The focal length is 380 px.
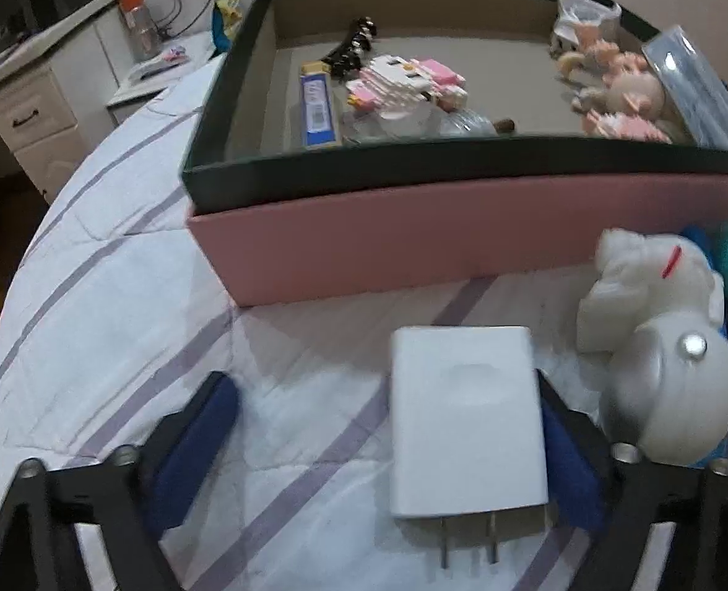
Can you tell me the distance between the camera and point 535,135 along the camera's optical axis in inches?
3.27

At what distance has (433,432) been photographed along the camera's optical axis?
0.280 ft

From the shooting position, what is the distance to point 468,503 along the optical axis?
75mm

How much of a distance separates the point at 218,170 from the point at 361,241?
0.142ft

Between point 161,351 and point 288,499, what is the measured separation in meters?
0.066

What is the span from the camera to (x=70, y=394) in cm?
10.7

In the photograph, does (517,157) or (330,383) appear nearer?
(517,157)

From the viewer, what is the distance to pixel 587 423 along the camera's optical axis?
78mm

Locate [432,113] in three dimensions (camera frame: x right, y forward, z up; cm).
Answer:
(2.8, 14.4, 7.5)

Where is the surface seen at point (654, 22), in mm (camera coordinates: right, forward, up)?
(1153, 870, 1054)

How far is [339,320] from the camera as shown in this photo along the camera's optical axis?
12.3 cm

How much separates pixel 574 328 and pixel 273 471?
10.7 cm

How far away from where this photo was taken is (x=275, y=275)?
0.375 ft

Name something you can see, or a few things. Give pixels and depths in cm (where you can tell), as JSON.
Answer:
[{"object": "white plug charger", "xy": [465, 421], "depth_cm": 8.6}, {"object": "white round figurine", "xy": [660, 340], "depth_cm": 7.3}, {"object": "monitor", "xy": [10, 0]}]

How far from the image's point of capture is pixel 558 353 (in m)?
0.113

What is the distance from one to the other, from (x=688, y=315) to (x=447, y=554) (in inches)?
3.54

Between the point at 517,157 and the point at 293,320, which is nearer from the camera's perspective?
the point at 517,157

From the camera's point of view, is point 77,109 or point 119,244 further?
point 77,109
